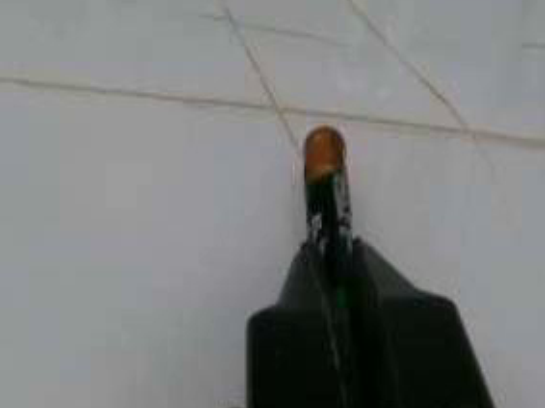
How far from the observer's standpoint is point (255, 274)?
0.136 m

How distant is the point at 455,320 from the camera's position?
105 mm

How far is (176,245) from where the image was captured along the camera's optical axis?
5.57 inches

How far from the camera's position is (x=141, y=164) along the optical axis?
6.26 inches

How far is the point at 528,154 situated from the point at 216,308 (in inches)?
3.36

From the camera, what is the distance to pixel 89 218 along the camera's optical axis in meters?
0.148

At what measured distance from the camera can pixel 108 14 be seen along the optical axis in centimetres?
20.2

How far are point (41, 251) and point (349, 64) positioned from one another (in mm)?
94

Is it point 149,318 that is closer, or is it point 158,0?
point 149,318

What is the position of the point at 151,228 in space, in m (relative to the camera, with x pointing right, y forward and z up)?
(-0.029, 0.145, -0.004)

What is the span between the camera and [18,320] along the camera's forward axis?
0.425ft

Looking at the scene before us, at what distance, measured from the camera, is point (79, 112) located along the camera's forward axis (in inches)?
6.77

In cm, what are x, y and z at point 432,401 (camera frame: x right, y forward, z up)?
(2.4, 9.2, -2.2)

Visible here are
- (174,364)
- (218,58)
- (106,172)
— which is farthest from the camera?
(218,58)

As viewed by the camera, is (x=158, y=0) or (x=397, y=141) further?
(x=158, y=0)

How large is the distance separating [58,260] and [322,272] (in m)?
0.061

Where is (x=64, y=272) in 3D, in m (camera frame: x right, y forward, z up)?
(-0.047, 0.137, -0.011)

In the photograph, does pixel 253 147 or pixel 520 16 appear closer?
pixel 253 147

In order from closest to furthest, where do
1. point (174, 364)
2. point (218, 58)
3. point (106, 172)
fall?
1. point (174, 364)
2. point (106, 172)
3. point (218, 58)

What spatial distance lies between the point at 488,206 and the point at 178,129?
8.0 cm

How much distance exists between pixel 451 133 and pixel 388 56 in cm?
3.1

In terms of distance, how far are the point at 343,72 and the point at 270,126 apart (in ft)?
0.092

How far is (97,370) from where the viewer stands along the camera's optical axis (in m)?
0.122
